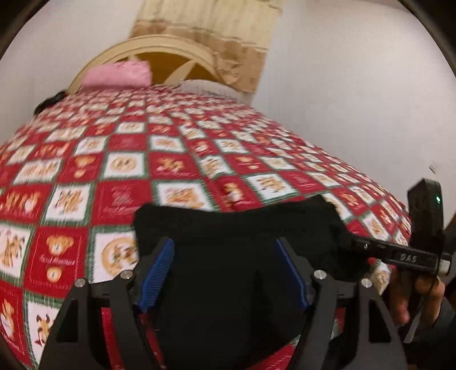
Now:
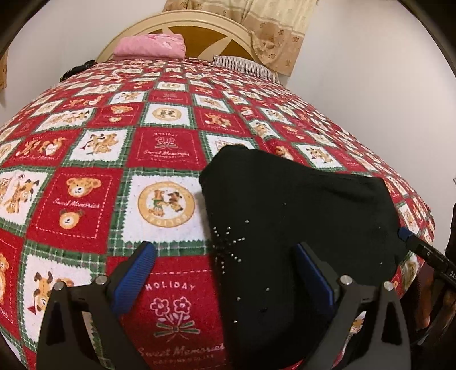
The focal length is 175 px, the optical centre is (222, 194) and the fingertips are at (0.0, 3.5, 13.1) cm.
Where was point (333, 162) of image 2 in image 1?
[285, 189]
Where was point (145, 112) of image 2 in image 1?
[105, 164]
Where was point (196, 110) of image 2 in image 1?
[150, 155]
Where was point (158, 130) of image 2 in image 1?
[115, 184]
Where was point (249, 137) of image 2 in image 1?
[199, 178]
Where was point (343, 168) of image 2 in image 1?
[296, 193]
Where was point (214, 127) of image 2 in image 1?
[166, 173]
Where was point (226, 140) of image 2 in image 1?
[176, 186]
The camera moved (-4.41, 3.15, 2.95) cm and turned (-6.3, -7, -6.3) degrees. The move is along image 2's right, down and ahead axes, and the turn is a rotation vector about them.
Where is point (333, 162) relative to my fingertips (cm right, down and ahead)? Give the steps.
Same point in image 1: (285, 189)
Lens distortion: too large to triangulate
Depth by eye ≈ 27.1 cm
Right of the camera ≈ 20.4 cm
Down from the camera ≈ -5.8 cm
Offset = (right, down, depth) − fingertips = (20.4, -5.8, 27.1) − (0.0, 3.5, 13.1) = (20.4, -9.3, 14.0) cm
Would closing now pinch that exact spot? no
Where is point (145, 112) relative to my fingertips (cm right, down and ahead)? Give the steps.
Same point in image 1: (105, 164)
Lens distortion: too large to triangulate
Depth by eye ≈ 25.7 cm
Right of the camera ≈ -13.4 cm
Down from the camera ≈ -14.3 cm
Offset = (right, down, depth) − fingertips = (-13.4, -14.3, 25.7) − (0.0, 3.5, 13.1) = (-13.4, -17.8, 12.6) cm
Would closing now pinch that exact spot? no
